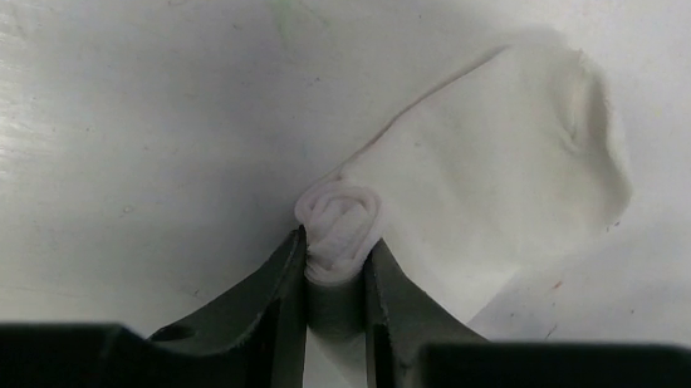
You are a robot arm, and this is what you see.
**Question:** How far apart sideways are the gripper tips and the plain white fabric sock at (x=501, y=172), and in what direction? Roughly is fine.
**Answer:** right: 6 centimetres

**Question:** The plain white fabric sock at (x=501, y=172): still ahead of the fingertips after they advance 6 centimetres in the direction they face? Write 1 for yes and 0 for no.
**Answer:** 0

